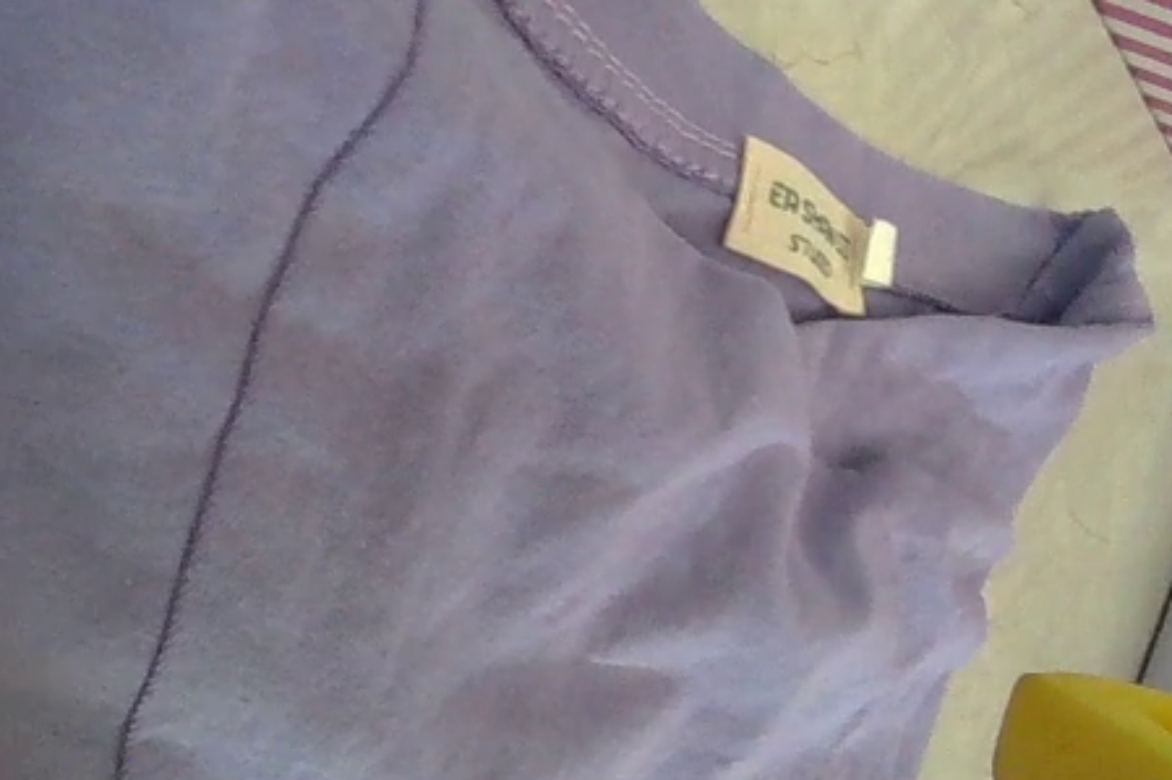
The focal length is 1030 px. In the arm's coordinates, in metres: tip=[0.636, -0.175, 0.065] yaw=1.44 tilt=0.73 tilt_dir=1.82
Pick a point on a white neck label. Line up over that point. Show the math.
White neck label: pixel (805, 225)
Spot straight below the gripper: (339, 633)
Gap right in the picture ≈ 0.086 m
Gap up in the picture ≈ 0.039 m
Picture right, in the arm's axes = (cos(yaw), sin(yaw)) = (cos(1.44), sin(1.44)) = (0.130, 0.991)
Picture up, in the arm's axes = (-sin(yaw), cos(yaw)) = (-0.991, 0.130)
Move = gap right · picture right + gap up · picture up = 0.086 · (0.130, 0.991) + 0.039 · (-0.991, 0.130) = (-0.027, 0.090) m
Target = tip + move = (0.636, -0.175) + (-0.027, 0.090) = (0.609, -0.085) m
Length of the move = √((-0.027)² + 0.090²) = 0.094 m
Lined up to begin with (within 0.02 m)? 0.094 ≥ 0.02, so no
